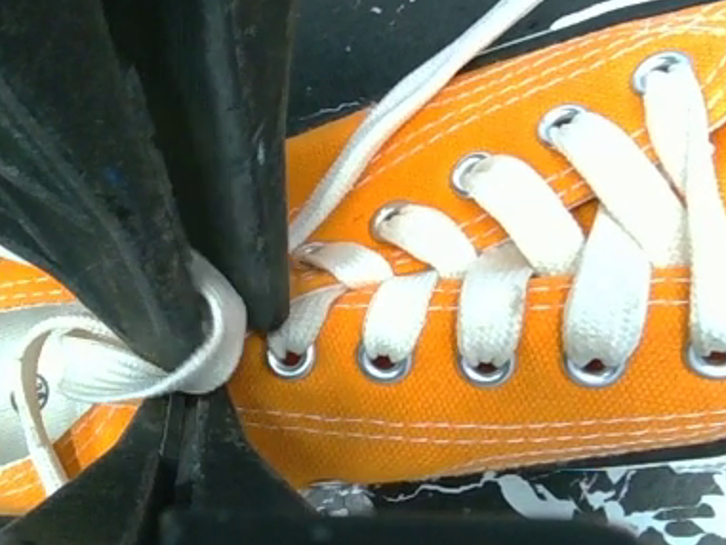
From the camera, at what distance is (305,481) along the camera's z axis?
150 millimetres

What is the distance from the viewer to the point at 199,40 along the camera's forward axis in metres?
0.099

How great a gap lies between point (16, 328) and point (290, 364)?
0.220 feet

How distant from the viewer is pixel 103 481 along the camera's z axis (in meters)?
0.090

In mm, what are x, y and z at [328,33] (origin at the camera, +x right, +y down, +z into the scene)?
(-10, -61, 213)

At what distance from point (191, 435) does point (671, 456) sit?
0.278ft

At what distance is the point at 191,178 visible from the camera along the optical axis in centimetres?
11.5

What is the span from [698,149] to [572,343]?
3.5cm

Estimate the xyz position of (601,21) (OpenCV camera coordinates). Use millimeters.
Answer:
(43, -46, 163)

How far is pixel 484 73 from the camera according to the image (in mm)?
165

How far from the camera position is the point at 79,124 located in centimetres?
8.9

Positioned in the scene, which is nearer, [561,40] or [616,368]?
[616,368]

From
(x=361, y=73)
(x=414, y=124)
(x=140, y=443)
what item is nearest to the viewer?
(x=140, y=443)

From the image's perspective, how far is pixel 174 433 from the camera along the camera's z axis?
0.359 feet

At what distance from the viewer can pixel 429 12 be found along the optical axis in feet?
0.674

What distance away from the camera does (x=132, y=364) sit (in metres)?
0.129

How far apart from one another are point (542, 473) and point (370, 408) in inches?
2.23

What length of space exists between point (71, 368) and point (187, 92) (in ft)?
0.186

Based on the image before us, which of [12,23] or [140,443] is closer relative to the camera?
[12,23]

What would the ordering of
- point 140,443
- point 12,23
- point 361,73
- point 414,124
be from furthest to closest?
1. point 361,73
2. point 414,124
3. point 140,443
4. point 12,23

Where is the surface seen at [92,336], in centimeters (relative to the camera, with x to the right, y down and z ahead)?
(-4.6, 1.1, 13.4)

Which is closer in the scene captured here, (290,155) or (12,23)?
(12,23)

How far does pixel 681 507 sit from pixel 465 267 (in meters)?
0.072
